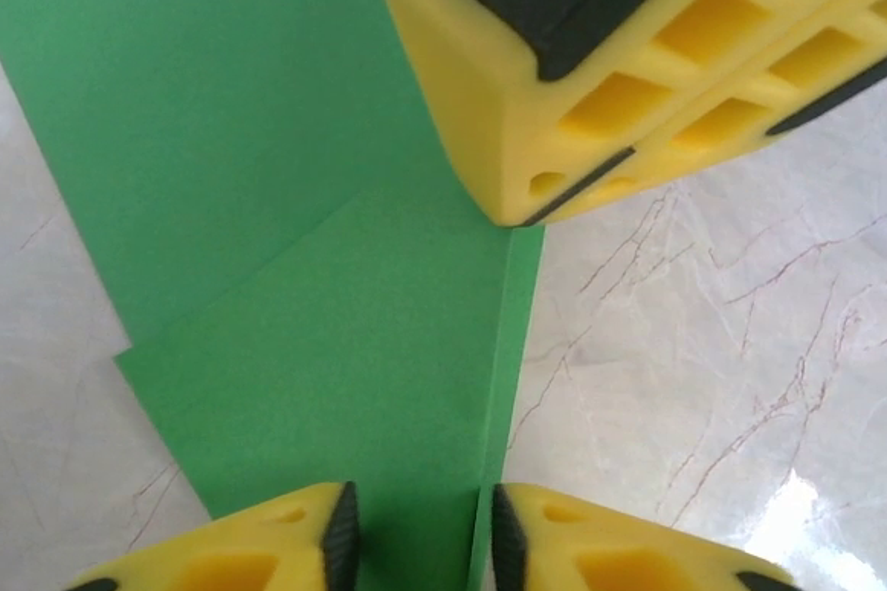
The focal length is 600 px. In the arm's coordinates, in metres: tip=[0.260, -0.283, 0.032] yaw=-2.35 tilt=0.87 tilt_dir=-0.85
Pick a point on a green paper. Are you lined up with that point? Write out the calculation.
Green paper: at (361, 362)
Where the gripper would land, going straight down: (418, 519)
Gap right in the picture ≈ -0.010 m
Gap up in the picture ≈ 0.028 m
Picture right, in the arm's axes = (cos(yaw), sin(yaw)) = (cos(-2.35), sin(-2.35)) = (-0.703, -0.711)
Picture up, in the arm's axes = (-sin(yaw), cos(yaw)) = (0.711, -0.703)
Move = gap right * picture right + gap up * picture up = -0.010 * (-0.703, -0.711) + 0.028 * (0.711, -0.703) = (0.027, -0.013) m
New position = tip + move = (0.260, -0.283) + (0.027, -0.013) = (0.287, -0.296) m
Length of the move = sqrt(0.027^2 + (-0.013)^2) = 0.030 m
Lined up (within 0.02 m)? 0.030 >= 0.02, so no
